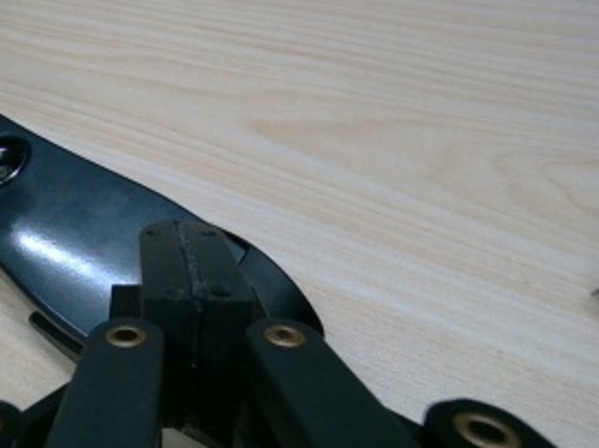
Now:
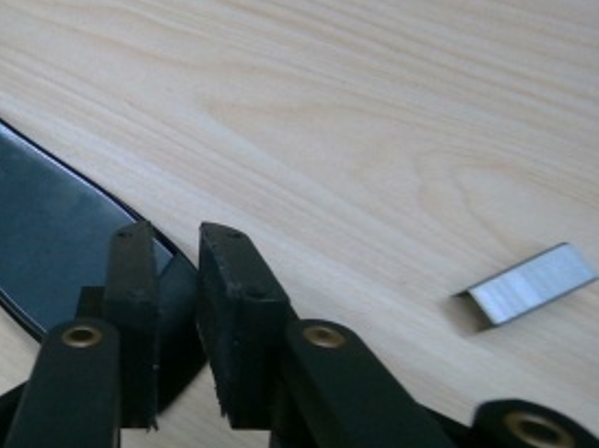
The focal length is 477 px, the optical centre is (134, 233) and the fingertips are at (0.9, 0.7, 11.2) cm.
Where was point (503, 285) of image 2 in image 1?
out of view
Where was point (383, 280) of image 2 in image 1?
[497, 280]
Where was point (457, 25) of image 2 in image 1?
[497, 50]
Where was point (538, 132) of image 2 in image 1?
out of view
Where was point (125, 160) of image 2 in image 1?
[173, 178]
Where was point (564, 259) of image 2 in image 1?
out of view
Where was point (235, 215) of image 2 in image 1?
[302, 222]
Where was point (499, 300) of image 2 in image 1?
out of view
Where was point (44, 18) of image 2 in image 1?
[80, 68]
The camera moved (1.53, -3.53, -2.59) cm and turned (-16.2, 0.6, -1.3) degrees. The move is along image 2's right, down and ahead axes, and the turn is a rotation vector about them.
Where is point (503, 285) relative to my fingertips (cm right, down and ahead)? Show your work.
Same point in image 1: out of view, so can't triangulate
Depth ≈ 13.3 cm
Right of the camera = (x − centre x) × depth / focal length = (503 − 134) × 13.3 / 477 = 10.3 cm
Down from the camera = (y − centre y) × depth / focal length = (285 − 233) × 13.3 / 477 = 1.4 cm
From the fingertips = (right, down, depth) − fingertips = (10.3, 1.4, 13.3) − (0.9, 0.7, 11.2) = (9.4, 0.7, 2.1) cm
Would closing now pinch that exact spot? no
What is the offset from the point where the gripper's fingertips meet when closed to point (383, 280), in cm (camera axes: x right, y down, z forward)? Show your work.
Same point in image 1: (497, 280)
Lens distortion: small
Corrected for the turn = (497, 280) rotated by (16.2, -0.6, 1.3) degrees = (493, 152)
Parallax in y = 152 − 280 = -128 px
Pixels from centre = 152 − 233 = -81 px
Depth = (focal length × move down − pixels from centre × move ahead) / parallax = (477 × (-3.53) − (-81) × (-2.59)) / (-128) = (-1683.81 − 209.79) / (-128) = -1893.6 / (-128) = 14.8 cm
Right of the camera = (x − centre x) × depth / focal length = (383 − 134) × 14.8 / 477 = 7.7 cm
Down from the camera = (y − centre y) × depth / focal length = (280 − 233) × 14.8 / 477 = 1.5 cm
From the fingertips = (right, down, depth) − fingertips = (7.7, 1.5, 14.8) − (0.9, 0.7, 11.2) = (6.8, 0.8, 3.6) cm
Would closing now pinch that exact spot? no
